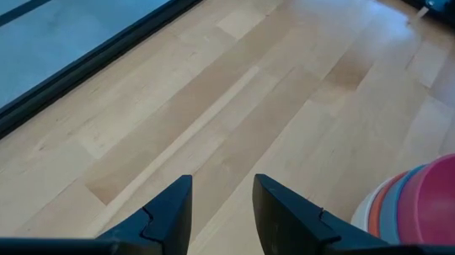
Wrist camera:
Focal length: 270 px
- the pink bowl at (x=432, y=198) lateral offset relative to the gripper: 18.8 cm right
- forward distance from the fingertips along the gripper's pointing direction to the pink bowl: 10.2 cm
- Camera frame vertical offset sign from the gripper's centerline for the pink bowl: down
